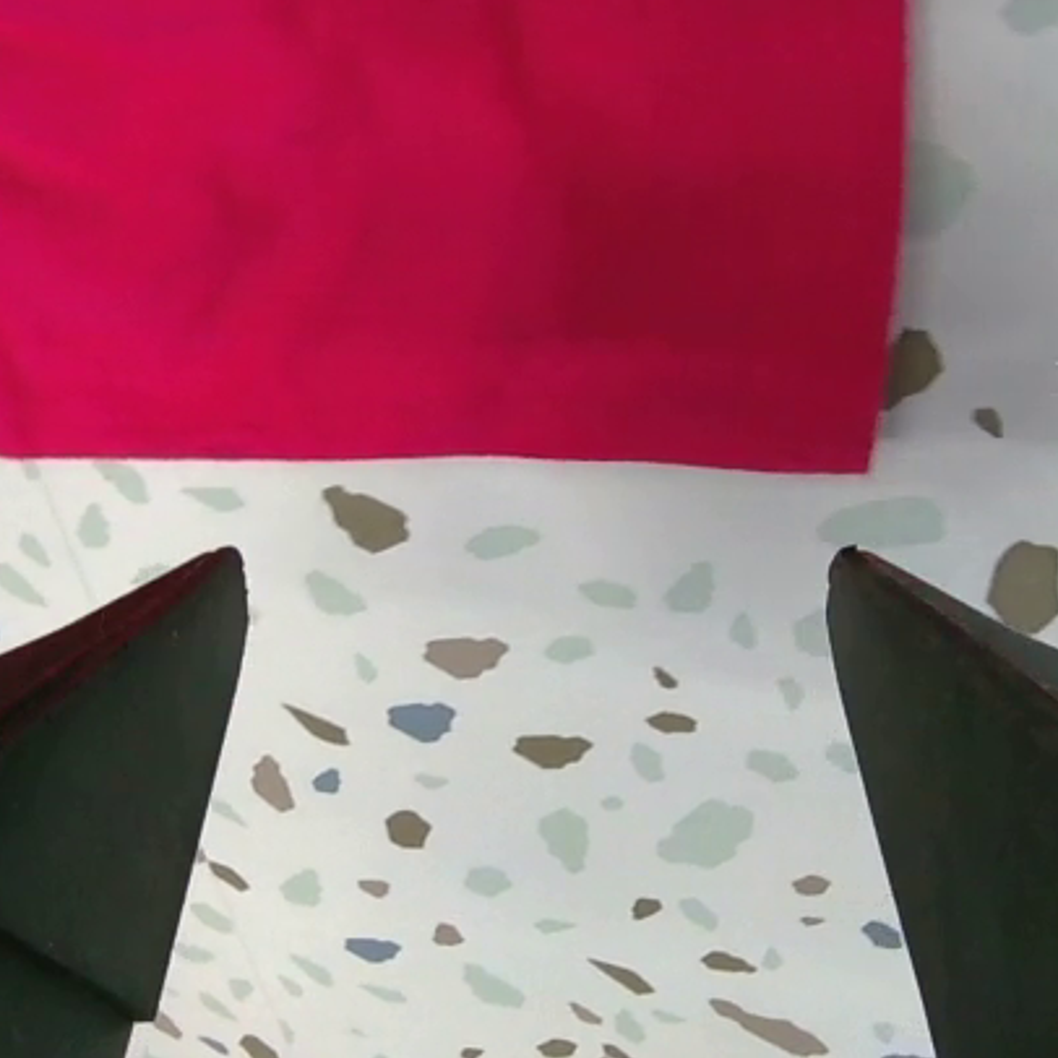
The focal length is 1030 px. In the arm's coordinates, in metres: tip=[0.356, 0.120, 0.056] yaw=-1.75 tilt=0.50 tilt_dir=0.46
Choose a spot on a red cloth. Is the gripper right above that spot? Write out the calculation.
Red cloth: at (319, 136)
Going straight down, the gripper lands at: (615, 439)
Error right in the image ~ -0.053 m
Error up in the image ~ 0.051 m
Image right, in the arm's axes = (cos(yaw), sin(yaw)) = (cos(-1.75), sin(-1.75)) = (-0.178, -0.984)
Image up, in the arm's axes = (-sin(yaw), cos(yaw)) = (0.984, -0.178)
Move = error right * image right + error up * image up = -0.053 * (-0.178, -0.984) + 0.051 * (0.984, -0.178) = (0.060, 0.043) m
Target = tip + move = (0.356, 0.120) + (0.060, 0.043) = (0.416, 0.163) m
Distance to move = sqrt(0.060**2 + 0.043**2) = 0.074 m
Lined up (within 0.02 m)? 0.074 >= 0.02, so no
